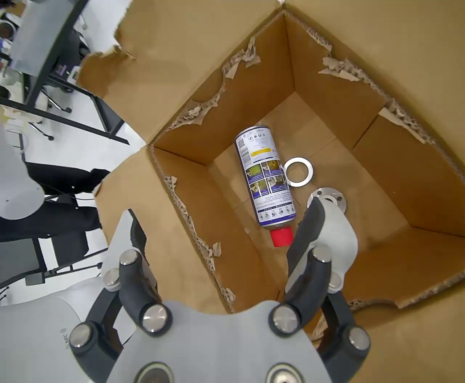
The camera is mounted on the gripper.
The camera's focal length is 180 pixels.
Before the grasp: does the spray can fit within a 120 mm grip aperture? Yes.
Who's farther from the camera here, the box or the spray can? spray can
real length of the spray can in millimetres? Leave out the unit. 198
